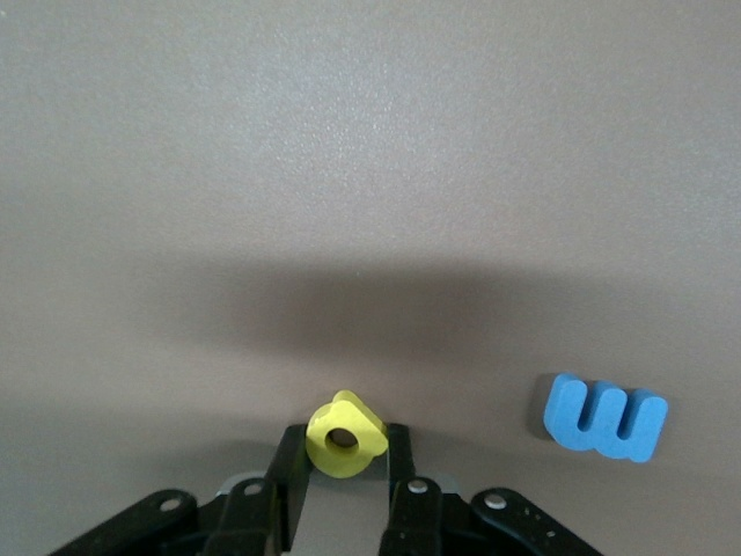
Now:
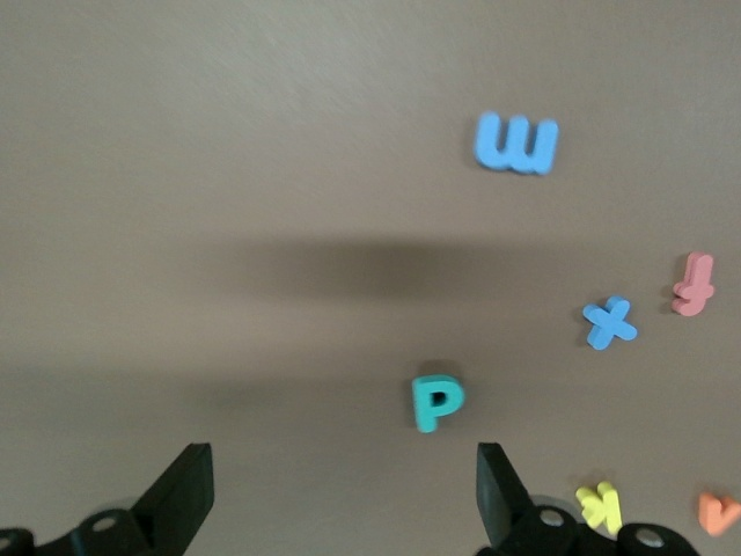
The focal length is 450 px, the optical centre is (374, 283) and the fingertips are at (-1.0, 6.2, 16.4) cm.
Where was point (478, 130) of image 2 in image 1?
[553, 398]
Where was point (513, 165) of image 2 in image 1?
[599, 448]
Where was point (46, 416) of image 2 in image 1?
out of view
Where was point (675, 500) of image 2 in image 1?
out of view
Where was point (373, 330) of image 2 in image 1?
out of view
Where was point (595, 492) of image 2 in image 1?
out of view
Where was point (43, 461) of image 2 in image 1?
out of view
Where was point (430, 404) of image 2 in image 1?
out of view
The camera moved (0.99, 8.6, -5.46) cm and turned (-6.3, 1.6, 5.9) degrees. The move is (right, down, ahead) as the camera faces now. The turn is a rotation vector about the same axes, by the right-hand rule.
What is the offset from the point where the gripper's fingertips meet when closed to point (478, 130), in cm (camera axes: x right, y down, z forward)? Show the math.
In image 1: (553, 398)
Lens distortion: small
Corrected for the turn = (553, 398) rotated by (6.3, -1.6, -5.9) degrees = (543, 328)
Shift in y = 328 - 130 = 198 px
Pixels from centre = 328 - 283 = 45 px
Depth = (focal length * move down - pixels from centre * move ahead) / shift = (450 * 8.6 - 45 * (-5.46)) / 198 = (3870 - (-245.7)) / 198 = 4115.7 / 198 = 20.8 cm
Right of the camera = (x - centre x) * depth / focal length = (478 - 374) * 20.8 / 450 = 4.8 cm
Down from the camera = (y - centre y) * depth / focal length = (130 - 283) * 20.8 / 450 = -7.1 cm
Offset = (right, down, depth) - fingertips = (4.8, -7.1, 20.8) - (-1.0, 6.2, 16.4) = (5.8, -13.3, 4.4) cm
Between the fingers? no
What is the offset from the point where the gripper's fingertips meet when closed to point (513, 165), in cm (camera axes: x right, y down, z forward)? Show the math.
In image 1: (599, 448)
Lens distortion: small
Corrected for the turn = (599, 448) rotated by (6.3, -1.6, -5.9) degrees = (590, 370)
Shift in y = 370 - 165 = 205 px
Pixels from centre = 370 - 283 = 87 px
Depth = (focal length * move down - pixels from centre * move ahead) / shift = (450 * 8.6 - 87 * (-5.46)) / 205 = (3870 - (-475.02)) / 205 = 4345.02 / 205 = 21.2 cm
Right of the camera = (x - centre x) * depth / focal length = (513 - 374) * 21.2 / 450 = 6.5 cm
Down from the camera = (y - centre y) * depth / focal length = (165 - 283) * 21.2 / 450 = -5.6 cm
Offset = (right, down, depth) - fingertips = (6.5, -5.6, 21.2) - (-1.0, 6.2, 16.4) = (7.5, -11.8, 4.8) cm
Between the fingers? no
